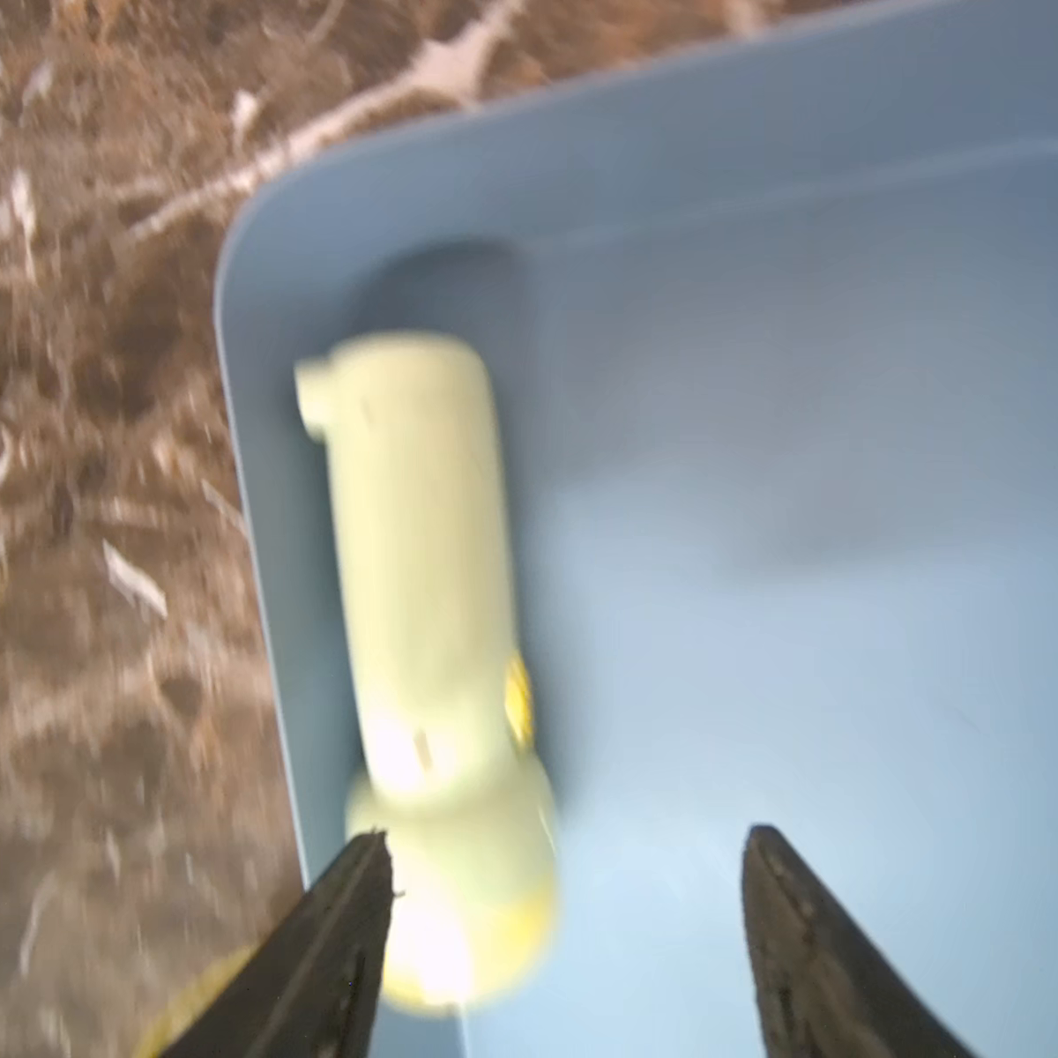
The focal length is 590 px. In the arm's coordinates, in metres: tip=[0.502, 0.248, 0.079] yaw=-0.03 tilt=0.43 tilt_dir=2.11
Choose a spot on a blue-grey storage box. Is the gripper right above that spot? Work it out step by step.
Blue-grey storage box: pixel (928, 302)
Spot straight below the gripper: (621, 721)
Error right in the picture: about 0.062 m
Error up in the picture: about 0.091 m
Picture right, in the arm's axes = (cos(yaw), sin(yaw)) = (cos(-0.03), sin(-0.03)) = (1.000, -0.030)
Picture up, in the arm's axes = (-sin(yaw), cos(yaw)) = (0.030, 1.000)
Move = error right * picture right + error up * picture up = 0.062 * (1.000, -0.030) + 0.091 * (0.030, 1.000) = (0.065, 0.089) m
Target = tip + move = (0.502, 0.248) + (0.065, 0.089) = (0.567, 0.337) m
Length of the move = sqrt(0.065^2 + 0.089^2) = 0.110 m
Lined up (within 0.02 m)? 0.110 >= 0.02, so no
